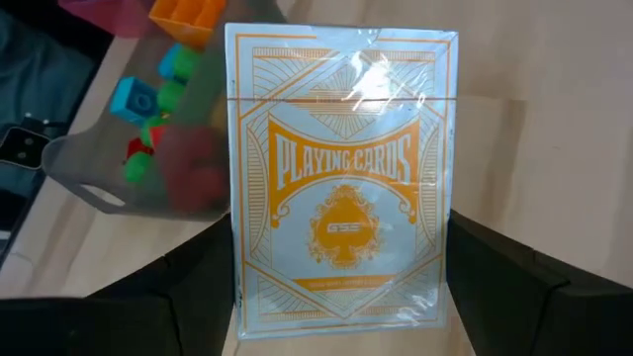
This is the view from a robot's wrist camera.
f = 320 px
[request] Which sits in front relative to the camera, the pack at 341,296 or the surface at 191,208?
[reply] The pack at 341,296.
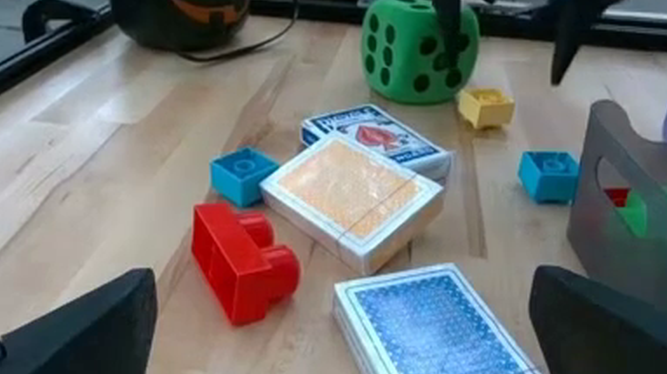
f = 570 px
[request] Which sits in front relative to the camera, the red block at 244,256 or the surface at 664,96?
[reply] The red block at 244,256.
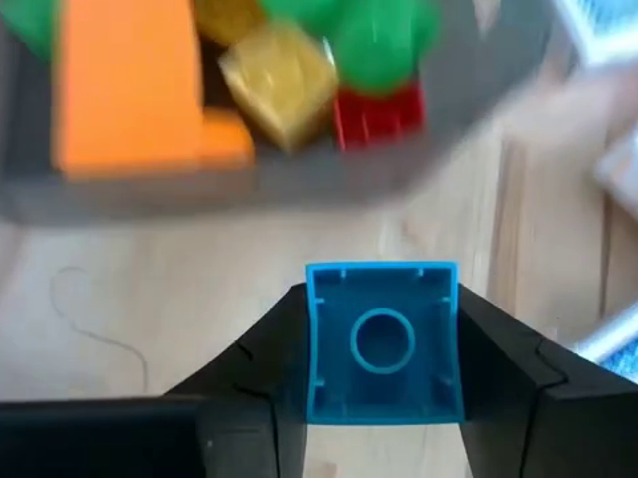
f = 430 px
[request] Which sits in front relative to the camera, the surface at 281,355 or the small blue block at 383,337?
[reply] The surface at 281,355.
